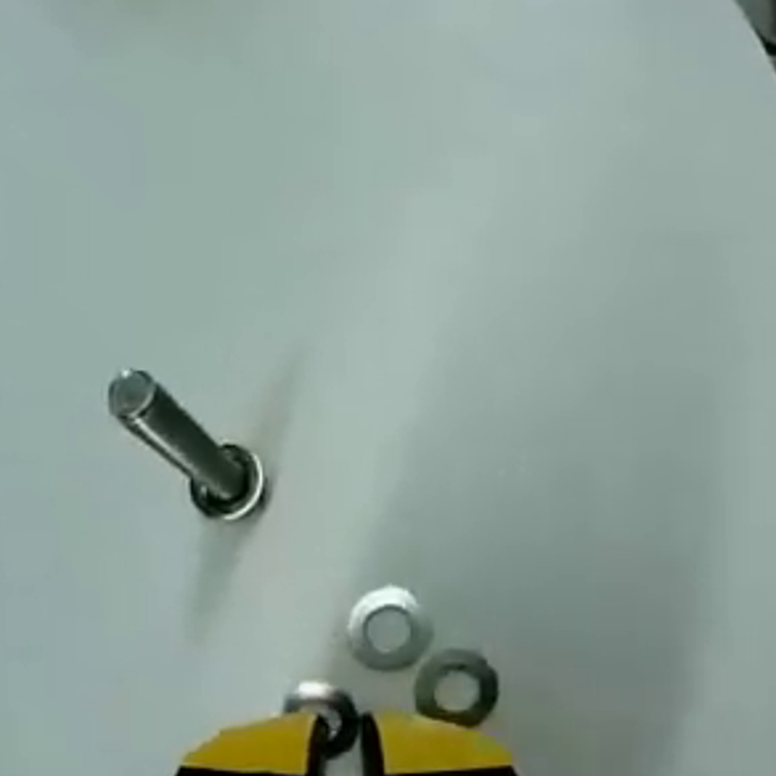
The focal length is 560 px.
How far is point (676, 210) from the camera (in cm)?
15.6
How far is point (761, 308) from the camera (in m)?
0.141
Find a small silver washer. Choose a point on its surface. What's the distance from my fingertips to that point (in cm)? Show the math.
Where the fingertips would meet: at (323, 682), depth ≈ 12.4 cm
Small silver washer: at (390, 602), depth ≈ 13.3 cm
Ahead = object depth − fingertip depth = 13.3 − 12.4 = 0.9 cm
Right of the fingertips ≈ 1.6 cm
Down from the fingertips ≈ -1.7 cm
Straight-line distance = √(ahead² + right² + down²) = √(0.9² + 1.6² + (-1.7)²) = 2.5 cm
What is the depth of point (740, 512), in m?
0.125
